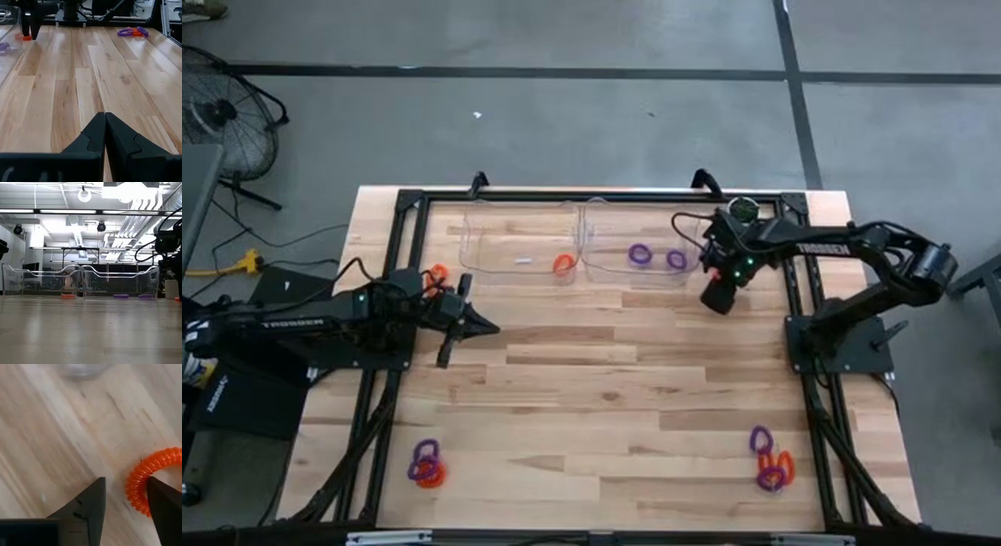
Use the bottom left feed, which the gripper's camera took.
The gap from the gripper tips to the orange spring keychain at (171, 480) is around 28mm.
